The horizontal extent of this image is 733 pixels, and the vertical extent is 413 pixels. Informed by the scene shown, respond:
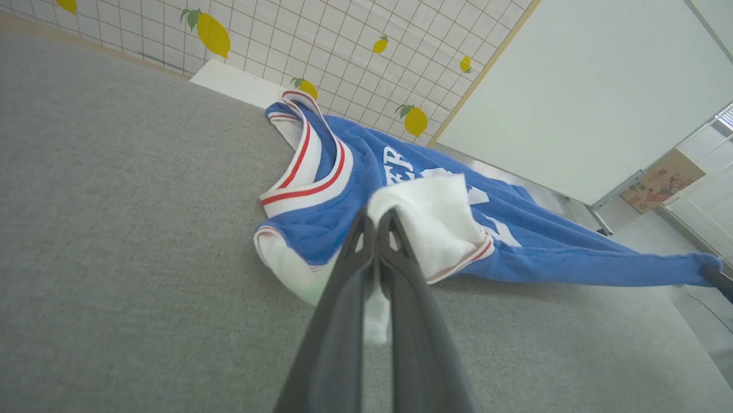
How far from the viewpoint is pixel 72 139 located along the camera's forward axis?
0.608ft

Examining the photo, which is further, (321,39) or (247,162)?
(321,39)

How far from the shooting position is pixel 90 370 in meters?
0.116

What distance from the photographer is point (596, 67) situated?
3.123 ft

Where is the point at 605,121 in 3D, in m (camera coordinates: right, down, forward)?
(0.985, -0.307, 1.111)

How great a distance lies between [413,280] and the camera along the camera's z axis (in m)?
0.072

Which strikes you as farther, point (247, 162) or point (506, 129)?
point (506, 129)

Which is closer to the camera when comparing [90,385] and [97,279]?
[90,385]

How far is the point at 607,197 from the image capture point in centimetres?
143.7

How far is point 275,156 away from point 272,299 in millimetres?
137

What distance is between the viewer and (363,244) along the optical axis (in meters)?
0.087

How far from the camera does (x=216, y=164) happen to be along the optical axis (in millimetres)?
223

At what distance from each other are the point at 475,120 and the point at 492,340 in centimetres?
102.0

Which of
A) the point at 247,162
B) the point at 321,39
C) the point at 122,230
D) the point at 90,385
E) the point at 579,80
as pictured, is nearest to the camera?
the point at 90,385

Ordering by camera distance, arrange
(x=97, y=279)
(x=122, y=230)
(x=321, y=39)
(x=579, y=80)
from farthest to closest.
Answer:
(x=579, y=80), (x=321, y=39), (x=122, y=230), (x=97, y=279)

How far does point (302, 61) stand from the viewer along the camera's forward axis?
0.739 metres

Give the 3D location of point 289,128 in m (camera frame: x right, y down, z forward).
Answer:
(-0.080, -0.071, 0.295)

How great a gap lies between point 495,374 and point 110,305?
9.64 inches

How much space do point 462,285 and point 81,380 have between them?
0.817 feet

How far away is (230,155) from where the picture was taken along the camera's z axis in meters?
0.236

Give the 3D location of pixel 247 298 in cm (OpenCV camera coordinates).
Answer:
(-7.0, 6.1, 16.4)

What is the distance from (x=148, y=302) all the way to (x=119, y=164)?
105mm

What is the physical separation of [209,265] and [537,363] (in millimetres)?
262
